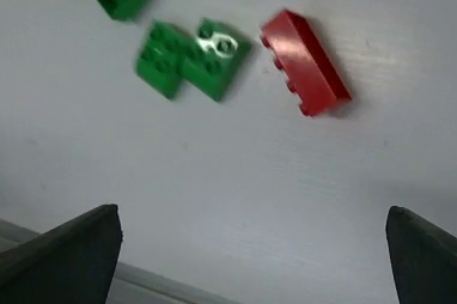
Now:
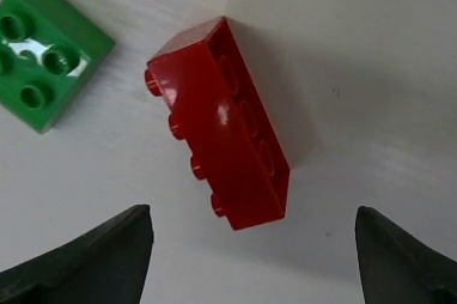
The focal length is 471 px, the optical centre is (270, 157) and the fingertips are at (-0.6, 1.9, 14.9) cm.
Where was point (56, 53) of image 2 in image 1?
[221, 41]
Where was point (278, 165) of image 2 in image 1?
[336, 85]
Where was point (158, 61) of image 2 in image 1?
[267, 27]
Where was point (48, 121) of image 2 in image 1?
[219, 91]
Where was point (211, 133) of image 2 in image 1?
[295, 62]
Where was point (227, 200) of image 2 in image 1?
[307, 100]
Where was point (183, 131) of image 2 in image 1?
[282, 64]
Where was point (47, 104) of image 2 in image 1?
[217, 71]
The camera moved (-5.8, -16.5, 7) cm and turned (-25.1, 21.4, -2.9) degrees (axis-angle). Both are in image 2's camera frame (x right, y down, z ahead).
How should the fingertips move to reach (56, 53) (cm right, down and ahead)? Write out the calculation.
Match in image 1: (221, 41)
Lens distortion: small
With the camera's turn undone = (221, 41) rotated by (25.1, -21.4, 2.9) degrees = (-4, -275)
Parallax in y = -275 - 53 = -328 px
Pixels from centre = -275 - 157 = -432 px
Depth = (focal length × move down - pixels from centre × move ahead) / parallax = (471 × (-16.5) - (-432) × 7) / (-328) = (-7771.5 - (-3024)) / (-328) = -4747.5 / (-328) = 14.5 cm
Right of the camera = (x - centre x) × depth / focal length = (56 - 270) × 14.5 / 471 = -6.6 cm
Down from the camera = (y - centre y) × depth / focal length = (53 - 157) × 14.5 / 471 = -3.2 cm
Offset = (right, down, depth) - fingertips = (-6.6, -3.2, 14.5) - (-0.6, 1.9, 14.9) = (-6.0, -5.1, -0.4) cm
Between the fingers? no
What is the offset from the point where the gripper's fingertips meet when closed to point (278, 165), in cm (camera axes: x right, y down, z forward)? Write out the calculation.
Match in image 1: (336, 85)
Lens distortion: small
With the camera's turn undone = (336, 85) rotated by (25.1, -21.4, 2.9) degrees = (161, -165)
Parallax in y = -165 - 165 = -330 px
Pixels from centre = -165 - 157 = -322 px
Depth = (focal length × move down - pixels from centre × move ahead) / parallax = (471 × (-16.5) - (-322) × 7) / (-330) = (-7771.5 - (-2254)) / (-330) = -5517.5 / (-330) = 16.7 cm
Right of the camera = (x - centre x) × depth / focal length = (278 - 270) × 16.7 / 471 = 0.3 cm
Down from the camera = (y - centre y) × depth / focal length = (165 - 157) × 16.7 / 471 = 0.3 cm
Offset = (right, down, depth) - fingertips = (0.3, 0.3, 16.7) - (-0.6, 1.9, 14.9) = (0.9, -1.6, 1.8) cm
Between the fingers? no
